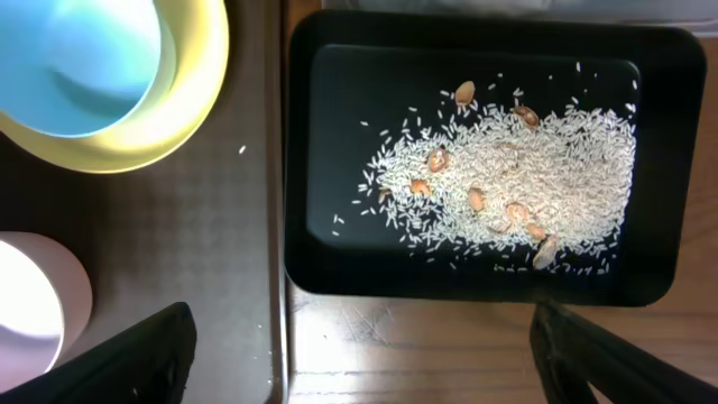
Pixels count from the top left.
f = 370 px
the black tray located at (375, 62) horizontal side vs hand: right
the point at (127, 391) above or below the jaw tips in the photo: below
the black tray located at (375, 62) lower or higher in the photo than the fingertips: higher
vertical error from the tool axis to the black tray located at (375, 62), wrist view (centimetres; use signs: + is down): -5.2
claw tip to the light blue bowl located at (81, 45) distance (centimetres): 29.8
